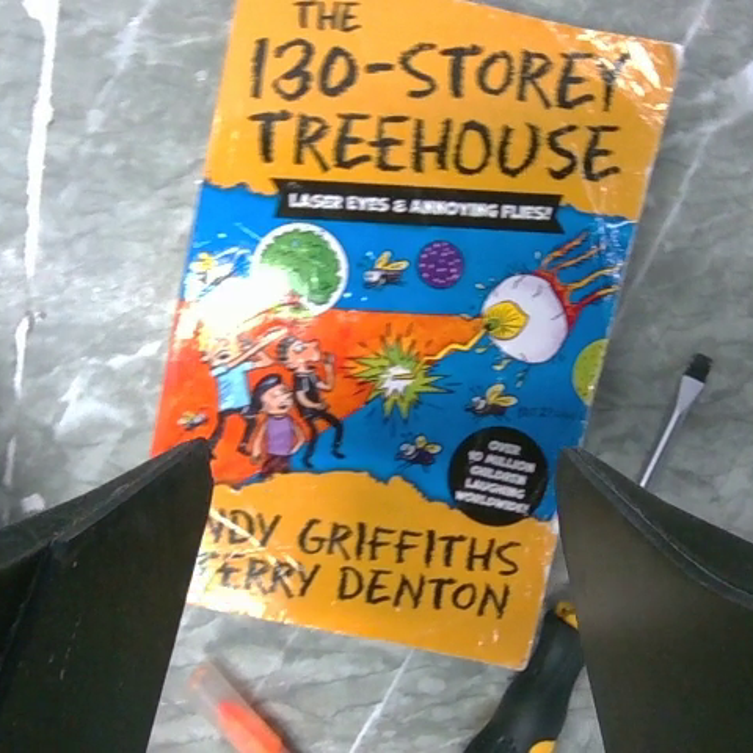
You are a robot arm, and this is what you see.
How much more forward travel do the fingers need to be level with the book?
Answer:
Around 6.6 cm
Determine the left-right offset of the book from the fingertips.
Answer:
Right 1.0 cm
